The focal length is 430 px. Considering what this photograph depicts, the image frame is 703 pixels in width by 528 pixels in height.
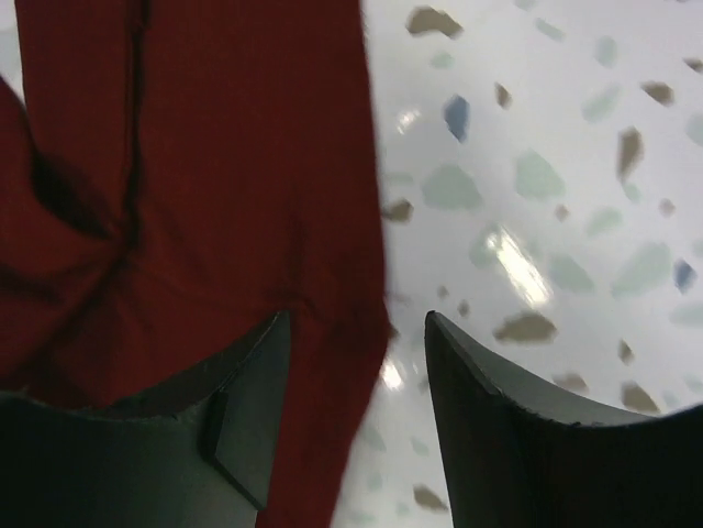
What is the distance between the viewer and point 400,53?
165mm

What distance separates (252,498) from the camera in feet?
0.32

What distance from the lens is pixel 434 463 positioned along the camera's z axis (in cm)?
20.8

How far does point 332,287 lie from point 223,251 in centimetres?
5.1

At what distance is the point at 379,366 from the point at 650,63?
160 mm

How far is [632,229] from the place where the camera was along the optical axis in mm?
170

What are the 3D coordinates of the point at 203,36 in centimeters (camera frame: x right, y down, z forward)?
(-6.2, -9.3, 17.0)

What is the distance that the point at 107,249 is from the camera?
7.56 inches

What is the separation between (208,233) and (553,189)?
0.15 metres

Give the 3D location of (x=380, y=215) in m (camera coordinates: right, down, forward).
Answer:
(0.008, -0.023, 0.180)

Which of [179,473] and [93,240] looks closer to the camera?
[179,473]

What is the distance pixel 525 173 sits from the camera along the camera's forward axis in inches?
6.70

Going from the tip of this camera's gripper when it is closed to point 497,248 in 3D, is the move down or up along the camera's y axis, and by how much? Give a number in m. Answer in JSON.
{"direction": "up", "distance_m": 0.027}

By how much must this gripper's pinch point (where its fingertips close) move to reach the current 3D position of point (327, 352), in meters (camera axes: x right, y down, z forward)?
(-0.014, 0.020, 0.051)

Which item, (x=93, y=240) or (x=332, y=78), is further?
(x=93, y=240)

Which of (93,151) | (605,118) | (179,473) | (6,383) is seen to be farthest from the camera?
(6,383)

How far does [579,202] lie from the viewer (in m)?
0.17

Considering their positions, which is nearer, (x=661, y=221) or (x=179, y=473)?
(x=179, y=473)

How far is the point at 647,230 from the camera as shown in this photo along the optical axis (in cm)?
16.9

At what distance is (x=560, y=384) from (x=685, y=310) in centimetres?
5.8

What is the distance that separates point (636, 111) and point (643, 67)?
1.5 centimetres

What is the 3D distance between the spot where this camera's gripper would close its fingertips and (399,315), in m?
0.05

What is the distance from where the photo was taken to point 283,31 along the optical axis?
165 mm

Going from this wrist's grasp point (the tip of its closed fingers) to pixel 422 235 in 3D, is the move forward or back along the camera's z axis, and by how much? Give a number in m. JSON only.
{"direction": "forward", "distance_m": 0.033}

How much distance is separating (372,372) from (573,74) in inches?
5.78

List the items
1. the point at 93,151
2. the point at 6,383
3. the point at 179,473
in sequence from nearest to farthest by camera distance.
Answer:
the point at 179,473 → the point at 93,151 → the point at 6,383

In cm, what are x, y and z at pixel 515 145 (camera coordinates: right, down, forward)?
(6.1, -4.9, 16.8)
